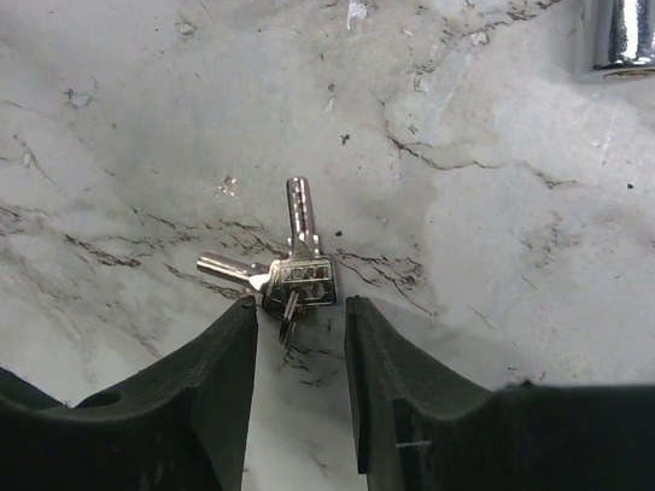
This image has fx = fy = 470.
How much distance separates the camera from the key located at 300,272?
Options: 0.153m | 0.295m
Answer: 0.153m
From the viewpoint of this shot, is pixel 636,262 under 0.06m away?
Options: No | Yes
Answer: No
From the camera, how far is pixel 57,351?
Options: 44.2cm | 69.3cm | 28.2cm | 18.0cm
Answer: 18.0cm
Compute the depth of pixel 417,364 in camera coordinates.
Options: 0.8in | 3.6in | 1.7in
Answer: 3.6in
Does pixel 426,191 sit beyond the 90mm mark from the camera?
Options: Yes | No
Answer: Yes
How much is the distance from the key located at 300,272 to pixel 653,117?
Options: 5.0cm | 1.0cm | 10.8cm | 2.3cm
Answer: 10.8cm
